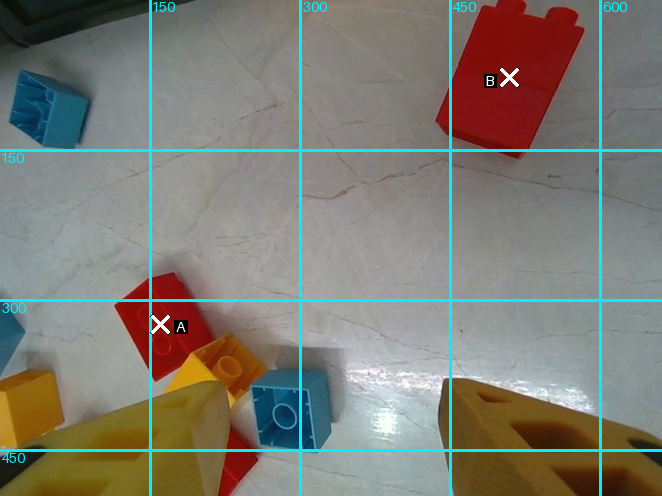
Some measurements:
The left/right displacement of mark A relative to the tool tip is 9 cm to the left.
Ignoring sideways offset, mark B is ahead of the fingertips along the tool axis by 7 cm.
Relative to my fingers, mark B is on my right.
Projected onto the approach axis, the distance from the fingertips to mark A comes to 10 cm.
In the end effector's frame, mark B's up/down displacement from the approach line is 6 cm up.
